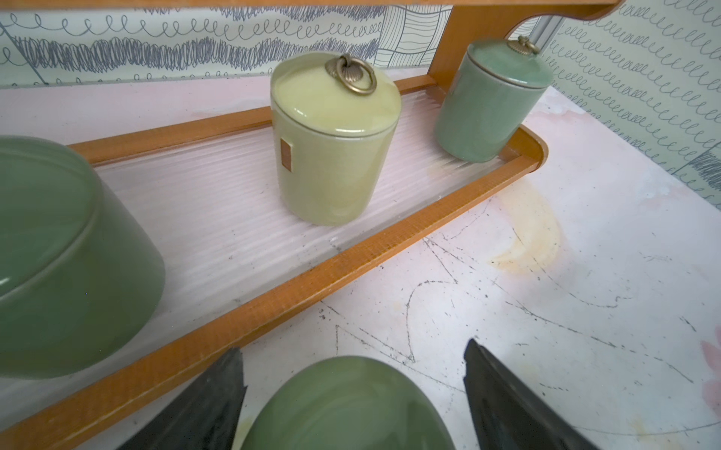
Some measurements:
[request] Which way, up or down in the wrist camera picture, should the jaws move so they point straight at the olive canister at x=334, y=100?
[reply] up
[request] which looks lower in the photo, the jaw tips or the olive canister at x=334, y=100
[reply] the jaw tips
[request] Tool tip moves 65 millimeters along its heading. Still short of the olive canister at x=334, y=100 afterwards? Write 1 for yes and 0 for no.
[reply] 1
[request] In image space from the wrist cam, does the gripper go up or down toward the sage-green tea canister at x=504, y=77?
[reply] up
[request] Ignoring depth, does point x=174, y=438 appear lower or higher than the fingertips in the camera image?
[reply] lower
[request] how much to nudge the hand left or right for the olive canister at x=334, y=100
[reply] 11 millimeters to the left
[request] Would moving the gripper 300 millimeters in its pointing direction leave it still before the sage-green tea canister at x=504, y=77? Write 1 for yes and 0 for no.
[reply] 0
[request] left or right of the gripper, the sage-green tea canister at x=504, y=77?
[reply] right
